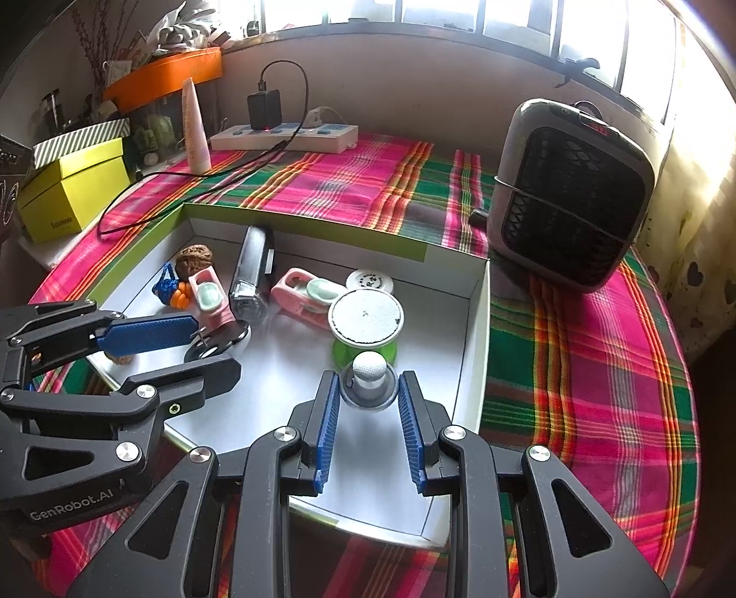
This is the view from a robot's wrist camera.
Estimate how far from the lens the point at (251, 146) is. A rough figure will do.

Depth: 0.37 m.

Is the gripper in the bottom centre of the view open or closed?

Partly open

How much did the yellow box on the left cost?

I can't tell the yellow box's price from the photo.

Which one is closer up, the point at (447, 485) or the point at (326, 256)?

Should be the point at (447, 485).

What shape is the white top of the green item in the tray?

Round

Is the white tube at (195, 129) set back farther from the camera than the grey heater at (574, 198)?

yes

